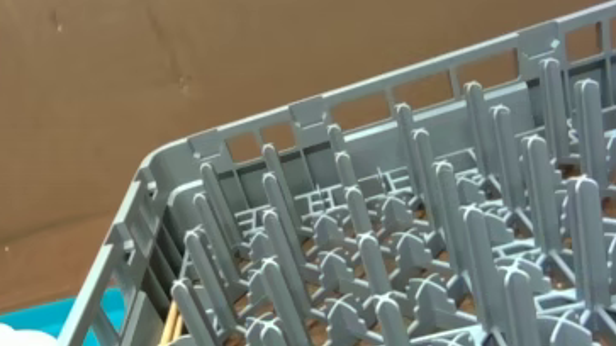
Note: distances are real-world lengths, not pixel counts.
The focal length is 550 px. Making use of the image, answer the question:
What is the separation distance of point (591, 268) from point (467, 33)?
0.312 metres

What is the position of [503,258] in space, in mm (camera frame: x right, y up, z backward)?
(124, -56, -380)

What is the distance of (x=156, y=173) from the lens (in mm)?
468

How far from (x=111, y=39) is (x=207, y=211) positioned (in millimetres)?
243

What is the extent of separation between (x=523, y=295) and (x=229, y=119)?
0.398 m

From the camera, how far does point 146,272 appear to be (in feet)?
1.282

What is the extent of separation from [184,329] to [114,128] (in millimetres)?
319

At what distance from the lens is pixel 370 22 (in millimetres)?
560

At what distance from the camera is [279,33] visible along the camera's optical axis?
1.845ft

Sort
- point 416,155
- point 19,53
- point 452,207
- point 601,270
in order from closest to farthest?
point 601,270, point 452,207, point 416,155, point 19,53

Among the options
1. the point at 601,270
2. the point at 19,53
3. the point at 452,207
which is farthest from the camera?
the point at 19,53

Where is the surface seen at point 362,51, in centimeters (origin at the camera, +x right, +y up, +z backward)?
(5.1, 12.1, -57.2)

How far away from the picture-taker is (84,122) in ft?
1.967

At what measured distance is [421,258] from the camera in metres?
0.388

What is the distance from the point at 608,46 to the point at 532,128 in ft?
0.264

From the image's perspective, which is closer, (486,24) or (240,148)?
(240,148)

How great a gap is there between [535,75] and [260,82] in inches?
10.05

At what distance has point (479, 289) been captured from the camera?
0.317 meters

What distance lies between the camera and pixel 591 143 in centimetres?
41.6

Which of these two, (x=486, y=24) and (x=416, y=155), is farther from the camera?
(x=486, y=24)

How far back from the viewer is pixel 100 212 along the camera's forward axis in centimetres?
65.1

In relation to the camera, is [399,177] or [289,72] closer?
[399,177]

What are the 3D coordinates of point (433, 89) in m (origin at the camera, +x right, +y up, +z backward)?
(0.112, 0.077, -0.537)
